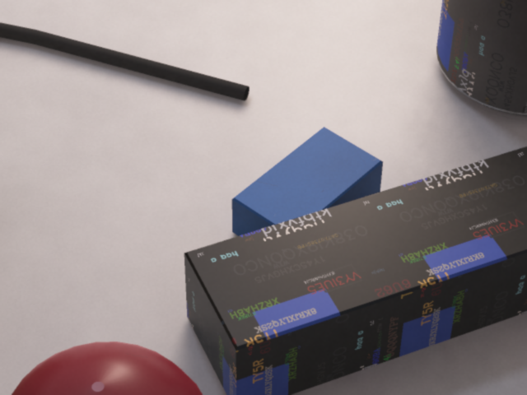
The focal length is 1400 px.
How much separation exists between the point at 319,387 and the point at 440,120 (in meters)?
0.143

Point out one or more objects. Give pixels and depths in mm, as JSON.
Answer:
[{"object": "block", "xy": [307, 183], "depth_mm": 514}]

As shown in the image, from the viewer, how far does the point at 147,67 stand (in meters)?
0.579

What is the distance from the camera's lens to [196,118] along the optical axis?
0.565m

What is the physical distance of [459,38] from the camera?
55.7 centimetres

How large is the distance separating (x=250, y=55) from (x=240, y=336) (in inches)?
7.23

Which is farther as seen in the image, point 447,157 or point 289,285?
point 447,157

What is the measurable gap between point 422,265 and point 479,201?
0.037 meters

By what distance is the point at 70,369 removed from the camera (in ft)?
1.298

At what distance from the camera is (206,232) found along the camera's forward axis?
1.711ft

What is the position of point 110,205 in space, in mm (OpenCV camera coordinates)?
(-58, 3, 531)

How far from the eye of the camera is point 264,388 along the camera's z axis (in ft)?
1.510

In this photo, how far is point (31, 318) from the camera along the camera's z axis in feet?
1.615

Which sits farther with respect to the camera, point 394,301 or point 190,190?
point 190,190

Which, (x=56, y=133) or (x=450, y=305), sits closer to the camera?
(x=450, y=305)

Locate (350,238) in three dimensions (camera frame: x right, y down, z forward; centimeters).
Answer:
(2.9, 1.4, 47.2)

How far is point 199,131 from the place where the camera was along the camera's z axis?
56.0cm

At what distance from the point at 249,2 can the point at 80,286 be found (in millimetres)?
176
